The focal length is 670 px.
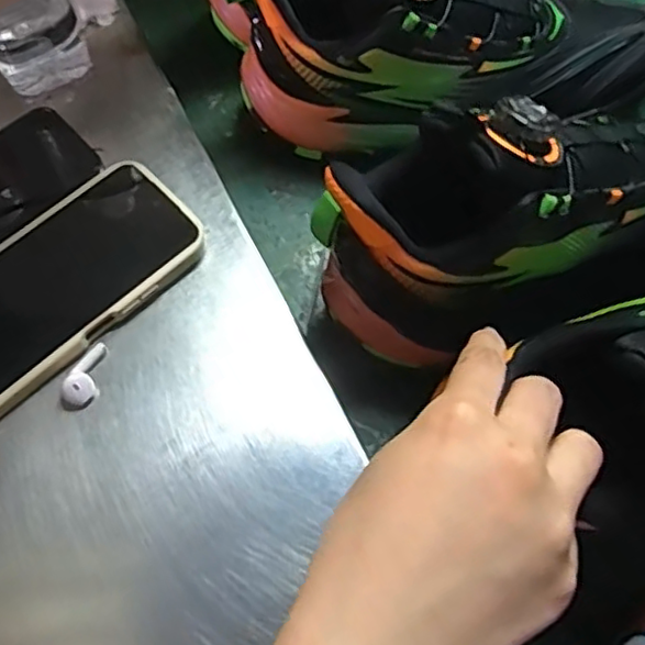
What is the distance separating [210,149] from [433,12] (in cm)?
17.2

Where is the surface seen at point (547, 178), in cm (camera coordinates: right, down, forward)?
(9.8, -6.5, 30.2)

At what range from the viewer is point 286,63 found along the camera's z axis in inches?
15.25

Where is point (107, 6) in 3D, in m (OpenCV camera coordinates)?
(-0.154, -0.227, 0.445)

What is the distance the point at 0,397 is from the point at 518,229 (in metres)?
0.259

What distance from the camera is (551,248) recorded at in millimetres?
325

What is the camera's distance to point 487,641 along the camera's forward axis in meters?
0.227

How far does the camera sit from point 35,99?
1.381 ft

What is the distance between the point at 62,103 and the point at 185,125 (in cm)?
8.9

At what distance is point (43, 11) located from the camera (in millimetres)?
408

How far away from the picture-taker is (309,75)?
385 mm

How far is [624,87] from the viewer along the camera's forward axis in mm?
422

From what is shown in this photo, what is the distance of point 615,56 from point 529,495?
30.6 cm

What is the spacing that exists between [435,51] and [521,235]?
5.31 inches

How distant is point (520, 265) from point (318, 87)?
16.2 cm

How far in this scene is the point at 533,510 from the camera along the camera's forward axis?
0.230 meters

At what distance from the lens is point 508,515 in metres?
0.228

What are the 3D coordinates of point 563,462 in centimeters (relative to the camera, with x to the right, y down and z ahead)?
(8.4, 4.8, 26.0)

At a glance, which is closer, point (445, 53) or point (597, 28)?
point (445, 53)
